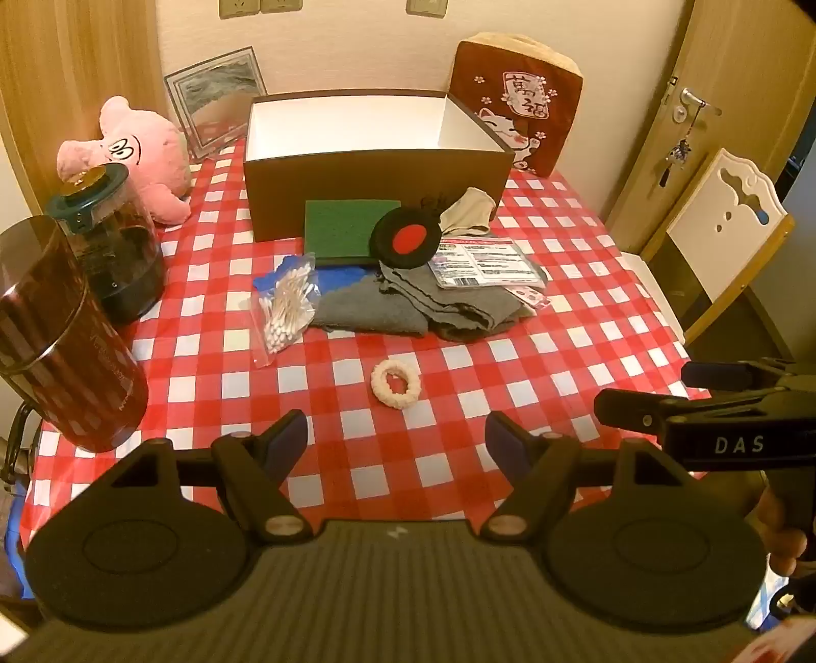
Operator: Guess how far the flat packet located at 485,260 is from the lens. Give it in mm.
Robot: 433 mm
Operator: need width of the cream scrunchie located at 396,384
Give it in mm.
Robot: 47 mm
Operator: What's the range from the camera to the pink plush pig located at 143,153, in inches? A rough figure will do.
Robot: 15 in
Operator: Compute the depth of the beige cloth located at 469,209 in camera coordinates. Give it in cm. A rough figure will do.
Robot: 47 cm
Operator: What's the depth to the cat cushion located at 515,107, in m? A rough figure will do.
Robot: 0.56 m
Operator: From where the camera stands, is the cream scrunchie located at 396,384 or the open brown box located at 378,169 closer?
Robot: The cream scrunchie
